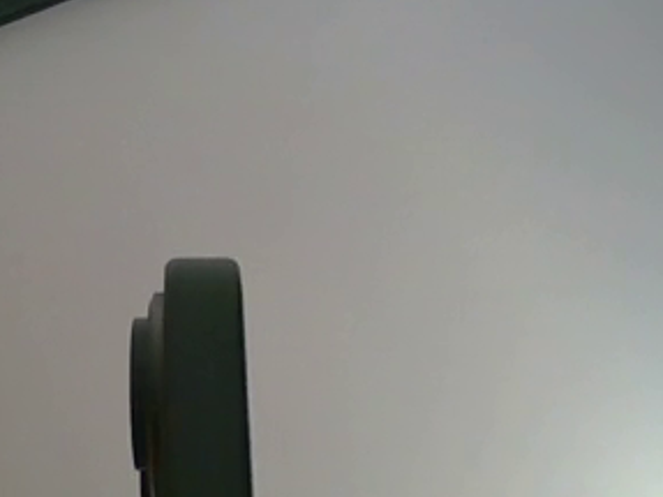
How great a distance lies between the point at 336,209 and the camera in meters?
0.788

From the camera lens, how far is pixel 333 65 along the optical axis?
0.803 meters

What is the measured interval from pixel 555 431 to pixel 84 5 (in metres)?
0.543

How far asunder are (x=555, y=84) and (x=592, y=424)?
11.26 inches

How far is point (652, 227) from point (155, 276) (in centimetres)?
41.8

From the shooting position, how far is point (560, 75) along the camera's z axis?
81.6cm

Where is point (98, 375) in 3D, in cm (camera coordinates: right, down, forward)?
(-20.1, 10.9, 75.8)

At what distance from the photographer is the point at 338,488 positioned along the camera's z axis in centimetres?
76.0

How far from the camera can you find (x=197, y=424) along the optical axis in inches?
2.89

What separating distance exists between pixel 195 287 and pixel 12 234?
73.4 cm

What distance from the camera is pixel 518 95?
811mm

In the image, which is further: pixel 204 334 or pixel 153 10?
pixel 153 10

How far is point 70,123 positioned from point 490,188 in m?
0.364

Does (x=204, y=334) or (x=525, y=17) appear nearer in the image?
(x=204, y=334)

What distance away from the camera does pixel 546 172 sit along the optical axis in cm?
80.4

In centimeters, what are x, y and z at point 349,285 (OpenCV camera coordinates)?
(1.4, 3.3, 78.1)

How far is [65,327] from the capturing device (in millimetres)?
760

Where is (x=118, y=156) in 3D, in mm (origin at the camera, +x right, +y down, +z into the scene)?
(-185, -80, 781)

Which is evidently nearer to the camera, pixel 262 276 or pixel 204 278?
pixel 204 278

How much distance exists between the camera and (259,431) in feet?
2.498

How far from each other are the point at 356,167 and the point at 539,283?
0.181 m
